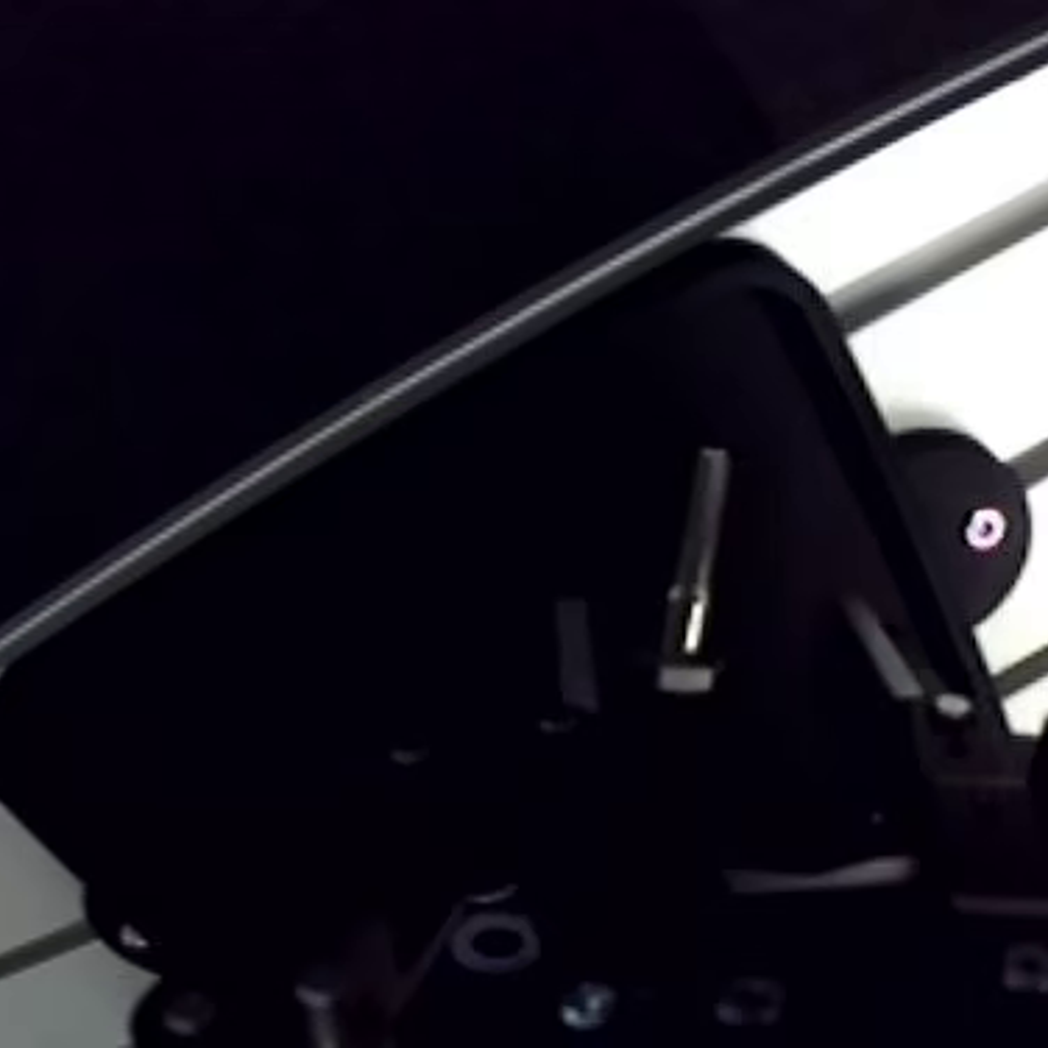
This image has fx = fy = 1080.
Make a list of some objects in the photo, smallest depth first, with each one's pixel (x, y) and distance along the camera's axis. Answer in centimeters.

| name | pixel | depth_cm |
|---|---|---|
| black round knob | [974, 522] | 19.6 |
| metal bolt | [988, 528] | 19.7 |

